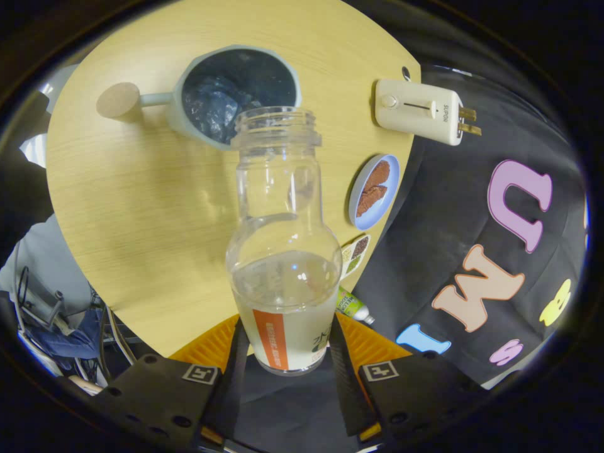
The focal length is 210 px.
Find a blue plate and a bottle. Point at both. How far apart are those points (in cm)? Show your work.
Blue plate: at (365, 221), depth ≈ 47.5 cm
Bottle: at (284, 255), depth ≈ 8.7 cm
Gap across the image ≈ 19.1 cm
Depth gap = 47.5 - 8.7 = 38.8 cm
Total distance = √(gap across the image² + depth gap²) = √(19.1² + 38.8²) = 43.2 cm
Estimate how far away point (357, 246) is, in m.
0.53
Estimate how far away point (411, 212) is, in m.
0.72
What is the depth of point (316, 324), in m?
0.10
